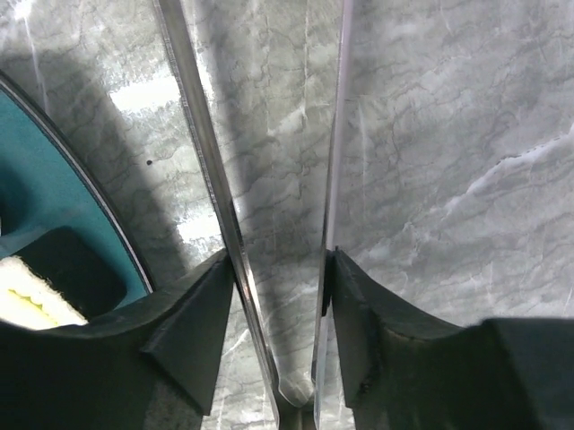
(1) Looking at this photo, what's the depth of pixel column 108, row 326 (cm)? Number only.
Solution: 6.8
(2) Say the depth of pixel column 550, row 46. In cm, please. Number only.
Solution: 12.0
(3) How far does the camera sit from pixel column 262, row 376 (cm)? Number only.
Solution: 17.9
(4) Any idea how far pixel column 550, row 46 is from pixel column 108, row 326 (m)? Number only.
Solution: 0.157
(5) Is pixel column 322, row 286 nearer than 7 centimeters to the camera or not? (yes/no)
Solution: no
